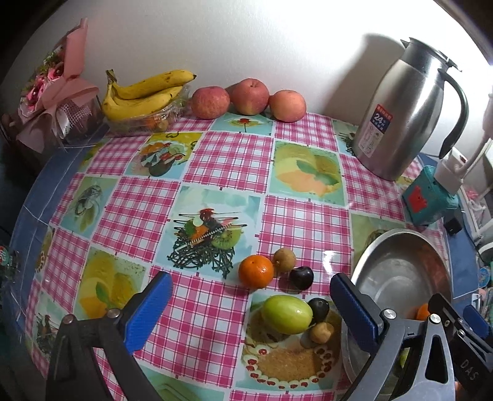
Which object, the small brown fruit at (283, 260) or the green fruit at (286, 314), has the smaller real-world dimensions?
The small brown fruit

If the robot picked up the steel thermos at (397, 123), which horizontal direction would it need to carry it to reach the small brown fruit at (283, 260)?
Left

Direction check: does moving the steel thermos at (397, 123) to the plum at (301, 277) mean going left or right in the image?
Left

In terms of the image's left and right, which way does the steel thermos at (397, 123) go to reach the green fruit at (286, 314)?
Left

On screen, is the steel thermos at (397, 123) positioned down or up compared with the green fruit at (286, 314)?
Up

